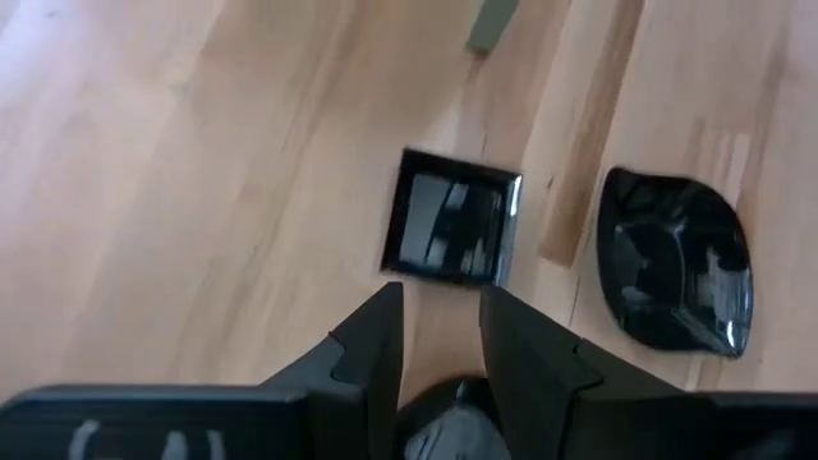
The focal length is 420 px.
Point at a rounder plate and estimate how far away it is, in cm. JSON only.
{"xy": [676, 274], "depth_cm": 21.8}
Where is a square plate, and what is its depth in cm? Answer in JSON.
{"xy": [450, 233], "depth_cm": 21.2}
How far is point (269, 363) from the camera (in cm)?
20.1
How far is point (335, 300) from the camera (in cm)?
20.9
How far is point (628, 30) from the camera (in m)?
0.25
